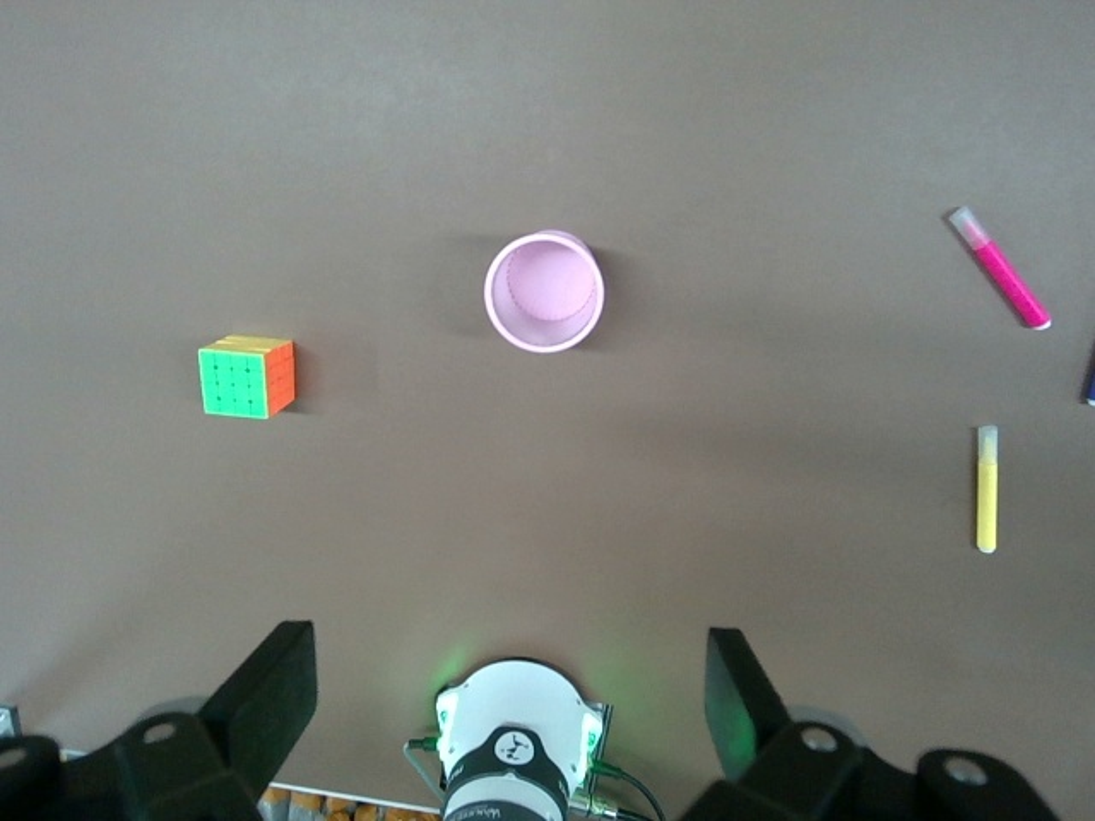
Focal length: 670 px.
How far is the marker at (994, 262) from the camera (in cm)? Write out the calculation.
Real span: about 13.2 cm
Endpoints: (955, 210), (1044, 328)
Span in pixels = sqrt((1044 - 955)^2 + (328 - 210)^2) = 148 px
Distance = focal length * real span / span in pixels = 670 * 13.2 / 148 = 59.8 cm
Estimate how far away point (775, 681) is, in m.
0.719
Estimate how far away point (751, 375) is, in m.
0.612
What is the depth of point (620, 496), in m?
0.659
